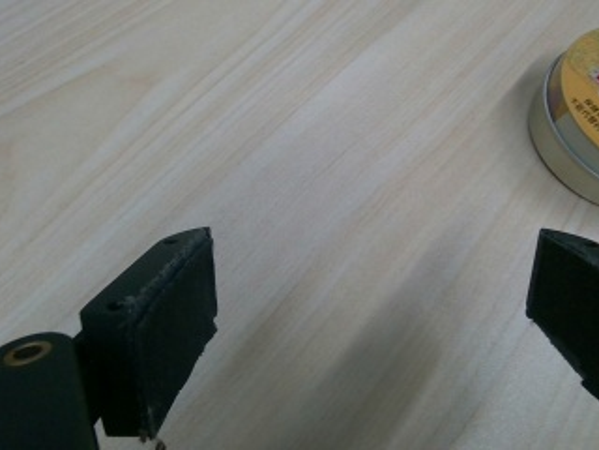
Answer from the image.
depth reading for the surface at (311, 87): 0.163 m
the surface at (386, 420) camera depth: 0.119 m
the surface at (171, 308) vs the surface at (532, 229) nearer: the surface at (171, 308)
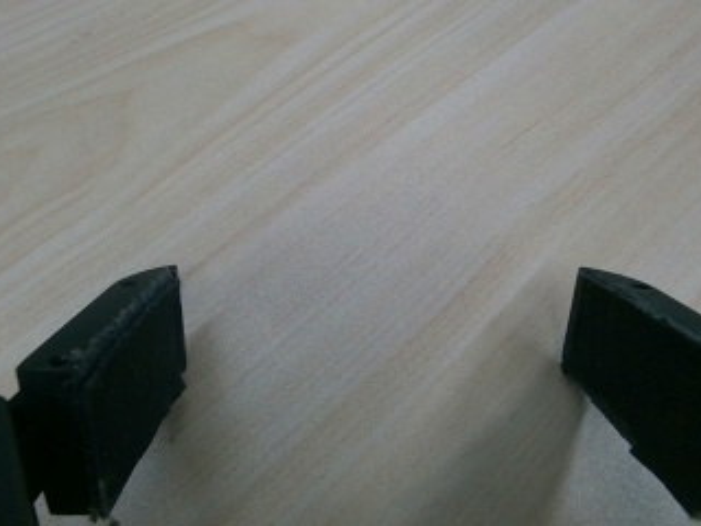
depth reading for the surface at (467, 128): 0.138 m
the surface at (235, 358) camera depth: 0.104 m
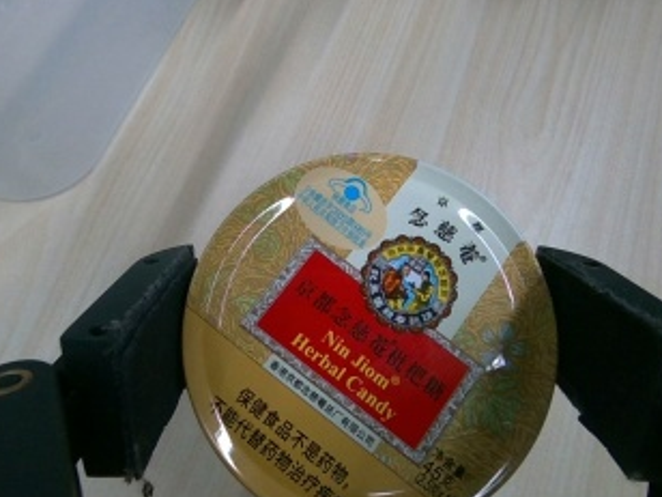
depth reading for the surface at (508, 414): 0.081 m
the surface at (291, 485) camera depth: 0.078 m
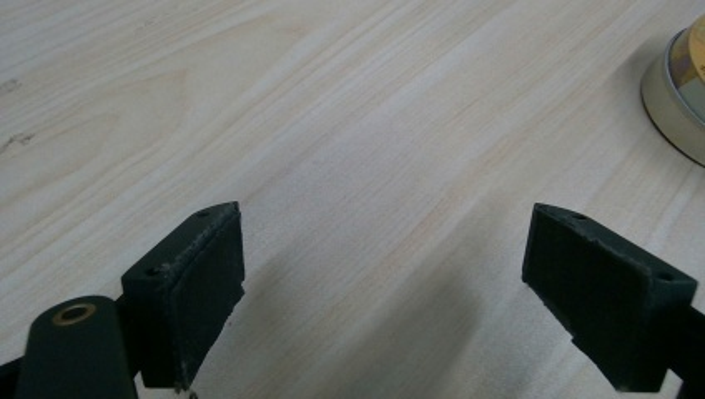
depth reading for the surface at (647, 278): 0.061 m
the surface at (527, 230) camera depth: 0.128 m
